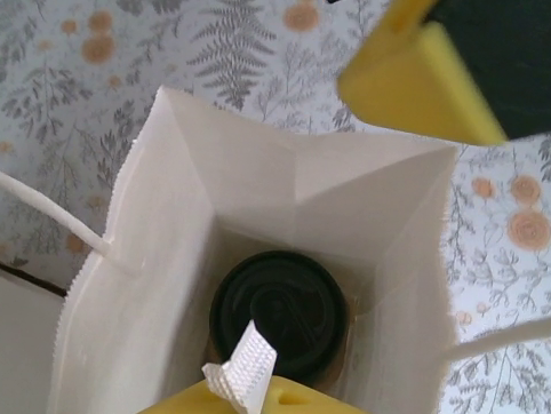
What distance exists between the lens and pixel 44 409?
32.9 centimetres

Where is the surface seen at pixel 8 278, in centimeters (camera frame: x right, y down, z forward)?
(-22.9, 6.1, 36.1)

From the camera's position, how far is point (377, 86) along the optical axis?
4.26 inches

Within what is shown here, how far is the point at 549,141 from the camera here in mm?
462

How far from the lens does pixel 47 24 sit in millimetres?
536

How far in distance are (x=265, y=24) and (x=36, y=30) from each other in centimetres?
28.0

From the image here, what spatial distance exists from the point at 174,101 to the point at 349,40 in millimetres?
392

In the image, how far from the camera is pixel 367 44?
11.3cm

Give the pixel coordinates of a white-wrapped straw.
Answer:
[246,377]

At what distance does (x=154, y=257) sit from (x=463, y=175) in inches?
13.89

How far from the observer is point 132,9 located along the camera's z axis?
1.773 feet

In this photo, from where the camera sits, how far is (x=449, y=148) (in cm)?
14.8

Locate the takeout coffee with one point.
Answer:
(277, 313)

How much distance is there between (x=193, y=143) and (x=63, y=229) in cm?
30.7

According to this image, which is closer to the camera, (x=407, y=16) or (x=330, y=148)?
(x=407, y=16)

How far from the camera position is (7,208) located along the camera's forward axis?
445 mm

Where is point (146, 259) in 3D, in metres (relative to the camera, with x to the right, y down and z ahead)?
(-0.056, 0.023, 0.188)

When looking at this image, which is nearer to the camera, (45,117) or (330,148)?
(330,148)

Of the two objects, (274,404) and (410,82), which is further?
(410,82)
